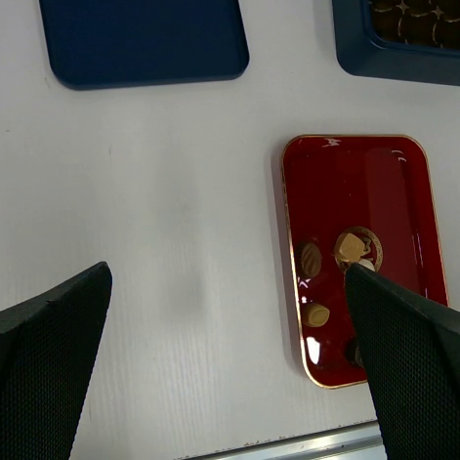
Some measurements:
Q: Looking at the picture, are the fingertips to the right or to the left of the blue box at (x=368, y=55)?
A: Left.
Q: Is the red tray at (x=362, y=186) at a distance of more than 14 centimeters from the gripper's fingertips, in a straight line? Reply YES or NO.
A: YES.
Q: Is a 12 centimeters forward movement of the gripper going to undershoot the blue box at (x=368, y=55) with the fingertips? Reply YES or NO.
A: YES.
Q: Tell me whether the blue box at (x=368, y=55) needs to go down or up in the image to reach the red tray at (x=362, y=186).
A: Down.
